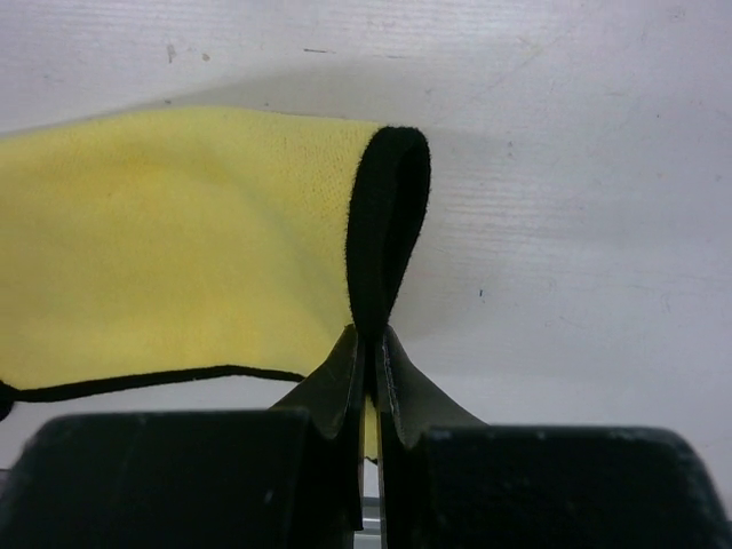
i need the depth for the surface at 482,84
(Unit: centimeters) 19.5
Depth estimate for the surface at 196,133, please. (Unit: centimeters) 18.2
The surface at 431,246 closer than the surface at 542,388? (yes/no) Yes.
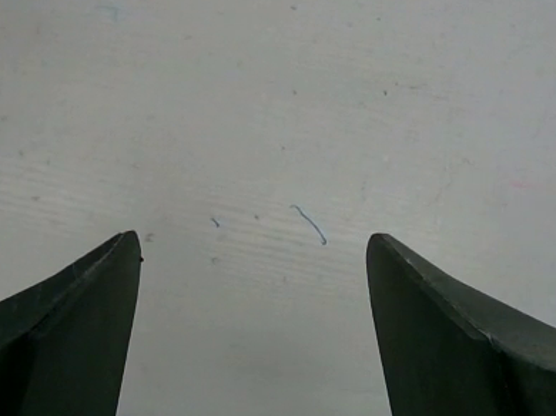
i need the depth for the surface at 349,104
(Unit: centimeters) 28.2
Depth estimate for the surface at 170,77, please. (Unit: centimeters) 27.9
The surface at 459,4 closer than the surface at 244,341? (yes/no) No.
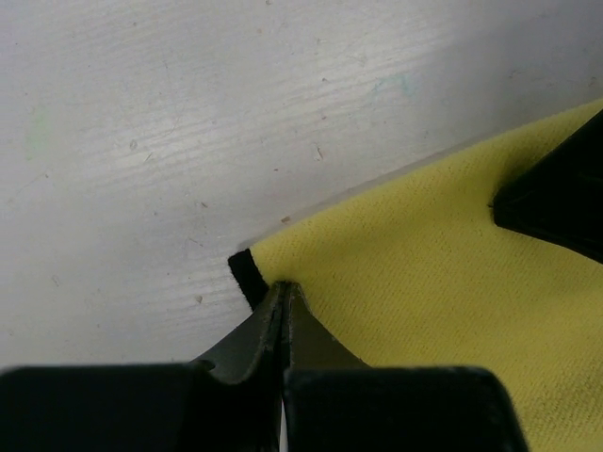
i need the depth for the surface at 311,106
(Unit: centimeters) 14.0
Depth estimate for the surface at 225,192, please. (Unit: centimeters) 14.6
